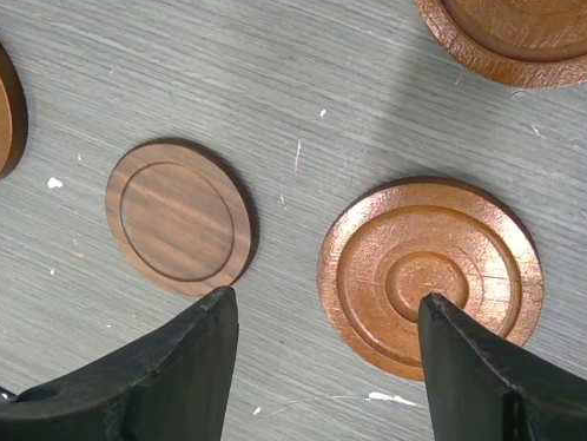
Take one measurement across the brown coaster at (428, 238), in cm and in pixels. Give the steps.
Real size ~ 10.6 cm
Edge pixels: (327, 309), (528, 238)
Apparent size = sqrt((528 - 327)**2 + (309 - 238)**2) = 213 px
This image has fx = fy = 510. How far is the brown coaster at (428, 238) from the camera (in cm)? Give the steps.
Distance = focal length * real size / apparent size = 510 * 10.6 / 213 = 25.4 cm
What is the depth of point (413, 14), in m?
0.214
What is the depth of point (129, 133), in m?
0.272
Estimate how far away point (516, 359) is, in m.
0.093
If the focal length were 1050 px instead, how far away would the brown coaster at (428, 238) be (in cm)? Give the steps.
Distance = focal length * real size / apparent size = 1050 * 10.6 / 213 = 52.3 cm
